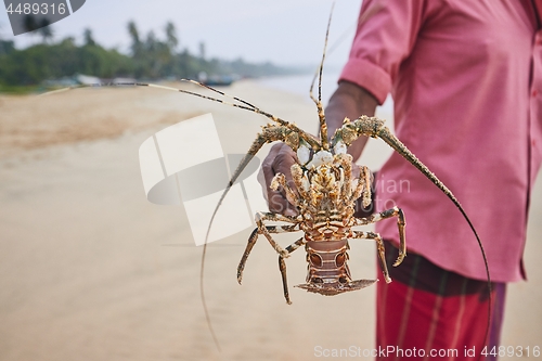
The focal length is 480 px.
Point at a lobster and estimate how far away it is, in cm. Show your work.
Location: (319, 195)
Endpoints: (65, 88), (488, 332)
Span in the image = √((488 - 65)² + (332 - 88)²) = 488 px
True span ≈ 62.0 cm
Depth = focal length × true span / span in the image = 480 × 62.0 / 488 = 61.0 cm
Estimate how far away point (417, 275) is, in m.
0.802
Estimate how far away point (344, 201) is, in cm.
61.6
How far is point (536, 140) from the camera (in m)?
0.762
